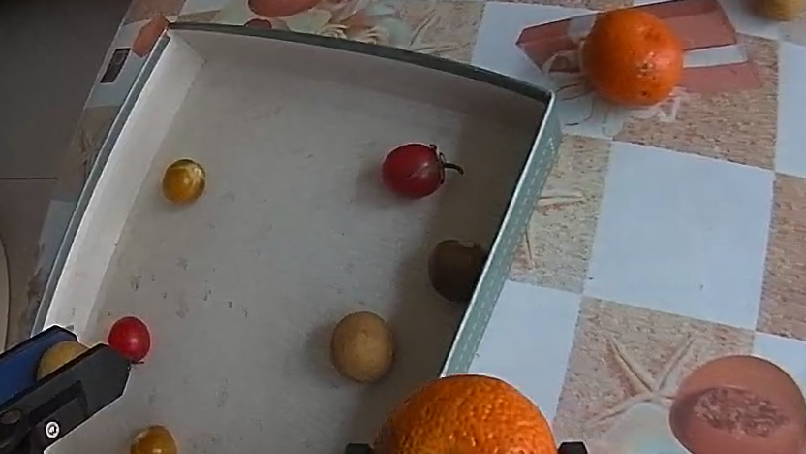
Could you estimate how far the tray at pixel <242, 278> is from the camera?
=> approximately 25.4 cm
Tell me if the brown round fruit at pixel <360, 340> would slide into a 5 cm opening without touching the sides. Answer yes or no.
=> yes
